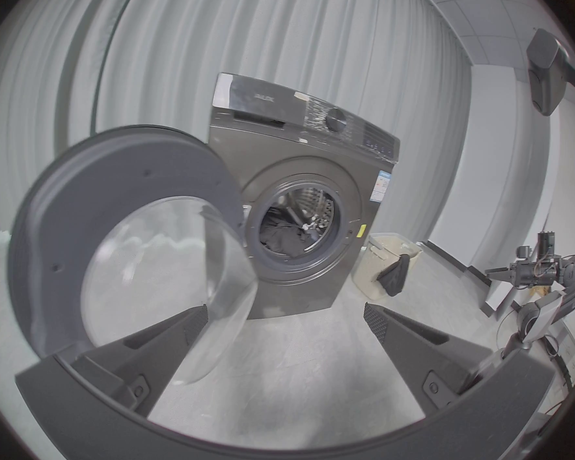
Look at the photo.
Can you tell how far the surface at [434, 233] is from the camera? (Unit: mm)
1965 mm
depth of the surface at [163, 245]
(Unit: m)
0.181 m
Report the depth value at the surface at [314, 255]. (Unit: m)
0.630 m
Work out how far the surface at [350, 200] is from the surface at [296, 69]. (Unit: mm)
792 mm
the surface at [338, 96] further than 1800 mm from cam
no
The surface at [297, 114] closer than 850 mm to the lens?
yes
